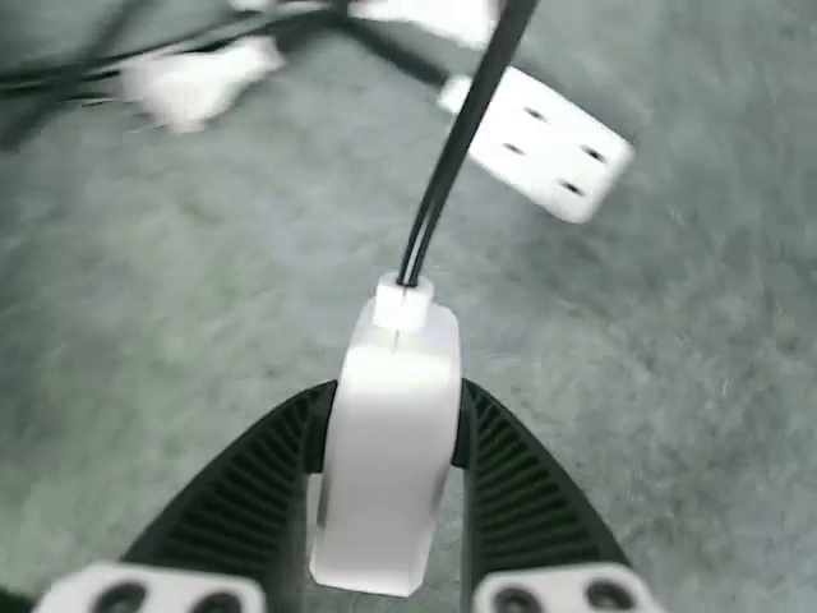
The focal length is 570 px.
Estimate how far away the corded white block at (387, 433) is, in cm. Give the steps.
Real span ≈ 2.6 cm
Edge pixels: (328, 422), (455, 447)
Span in the image = √((455 - 328)² + (447 - 422)²) = 129 px
Depth = focal length · real span / span in the image = 570 · 2.6 / 129 = 11.5 cm
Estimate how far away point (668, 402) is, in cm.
22.6
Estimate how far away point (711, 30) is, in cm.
18.6
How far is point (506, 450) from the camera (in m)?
0.108
